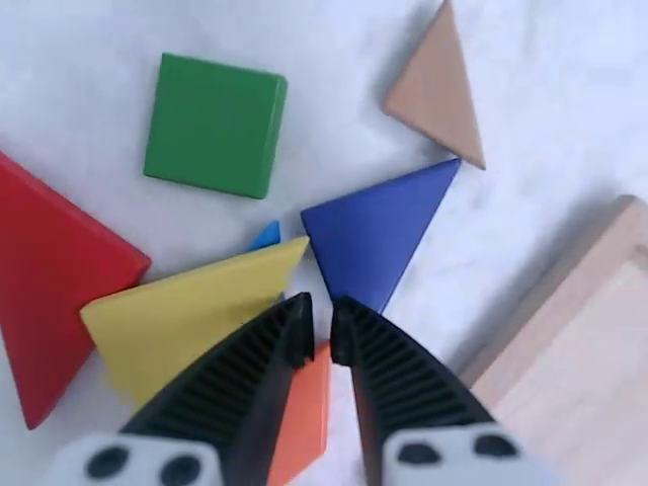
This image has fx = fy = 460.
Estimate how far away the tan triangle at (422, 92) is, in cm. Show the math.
Actual size ~ 2.2 cm
Edges: (384, 100), (469, 83)
Apparent size = sqrt((469 - 384)**2 + (100 - 83)**2) = 87 px
Distance = focal length * actual size / apparent size = 460 * 2.2 / 87 = 11.6 cm
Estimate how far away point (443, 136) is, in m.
0.123
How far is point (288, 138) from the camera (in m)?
0.131
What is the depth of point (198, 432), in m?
0.081
